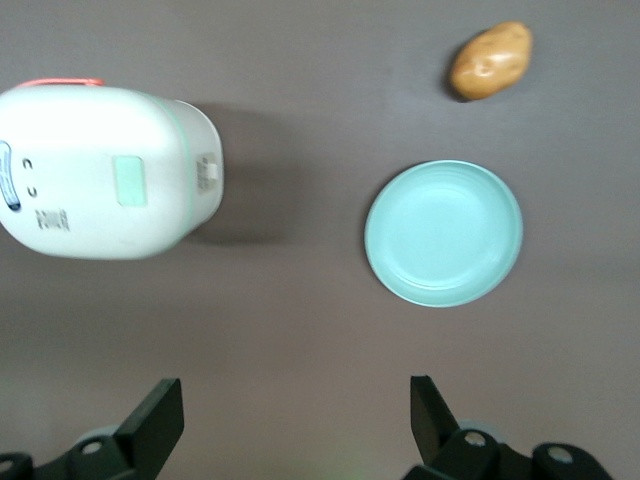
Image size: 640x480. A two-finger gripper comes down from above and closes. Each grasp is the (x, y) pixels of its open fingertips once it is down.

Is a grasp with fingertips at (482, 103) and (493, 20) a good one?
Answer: Yes

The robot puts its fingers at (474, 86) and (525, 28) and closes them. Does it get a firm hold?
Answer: No

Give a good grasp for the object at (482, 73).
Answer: [[471, 30], [505, 98]]

